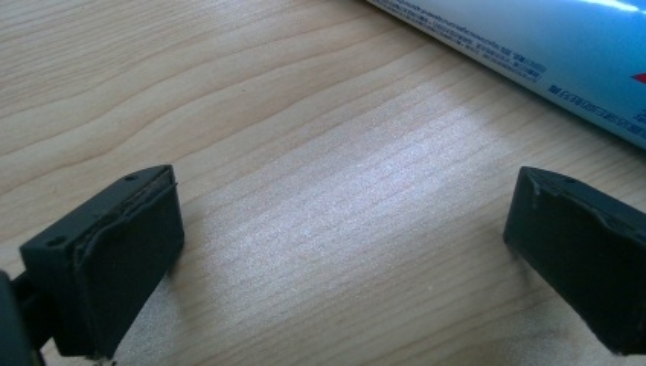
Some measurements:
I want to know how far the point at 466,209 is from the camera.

The camera is 10.4 cm from the point at 466,209.

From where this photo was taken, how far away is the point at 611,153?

Roughly 11.2 cm.

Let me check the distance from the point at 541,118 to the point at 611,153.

2.5 cm or so.

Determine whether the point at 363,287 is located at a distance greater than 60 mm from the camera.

Yes

